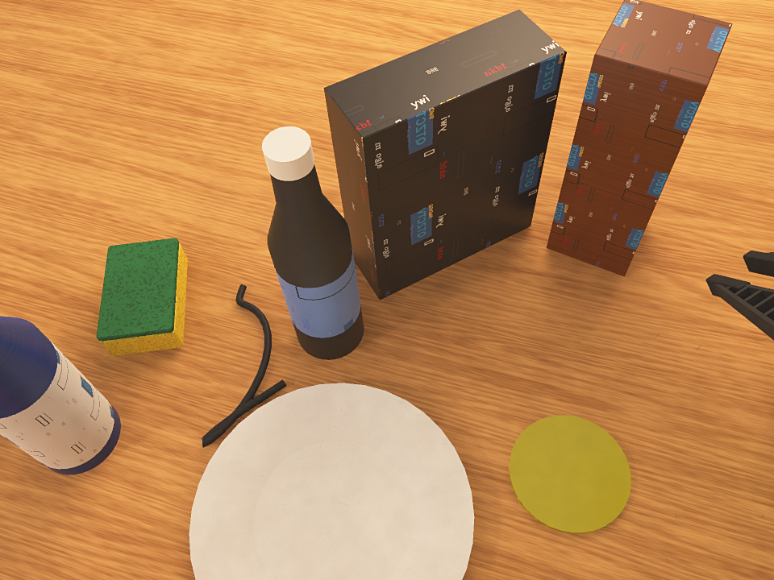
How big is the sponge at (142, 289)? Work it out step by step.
Actual size ~ 10.4 cm
Opposite edges: (139, 352), (145, 241)
Apparent size = sqrt((145 - 139)**2 + (352 - 241)**2) = 111 px
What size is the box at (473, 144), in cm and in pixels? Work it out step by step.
Actual size ~ 18.4 cm
Opposite edges: (341, 198), (554, 112)
Apparent size = sqrt((554 - 341)**2 + (198 - 112)**2) = 230 px
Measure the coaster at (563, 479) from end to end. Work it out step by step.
Actual size ~ 9.1 cm
Opposite edges: (529, 514), (609, 434)
Apparent size = sqrt((609 - 529)**2 + (514 - 434)**2) = 113 px
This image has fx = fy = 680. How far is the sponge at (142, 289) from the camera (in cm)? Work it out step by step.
Distance = focal length * actual size / apparent size = 680 * 10.4 / 111 = 63.7 cm
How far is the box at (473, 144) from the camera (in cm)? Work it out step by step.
Distance = focal length * actual size / apparent size = 680 * 18.4 / 230 = 54.4 cm
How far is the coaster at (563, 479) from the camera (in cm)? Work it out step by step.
Distance = focal length * actual size / apparent size = 680 * 9.1 / 113 = 54.8 cm
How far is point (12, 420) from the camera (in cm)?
45.7
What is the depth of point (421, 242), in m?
0.586
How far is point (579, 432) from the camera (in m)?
0.545
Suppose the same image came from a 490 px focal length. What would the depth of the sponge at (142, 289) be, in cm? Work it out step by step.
Distance = focal length * actual size / apparent size = 490 * 10.4 / 111 = 45.9 cm
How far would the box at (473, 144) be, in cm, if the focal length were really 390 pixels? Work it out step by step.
Distance = focal length * actual size / apparent size = 390 * 18.4 / 230 = 31.2 cm
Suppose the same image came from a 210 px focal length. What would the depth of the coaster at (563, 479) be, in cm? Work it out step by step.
Distance = focal length * actual size / apparent size = 210 * 9.1 / 113 = 16.9 cm
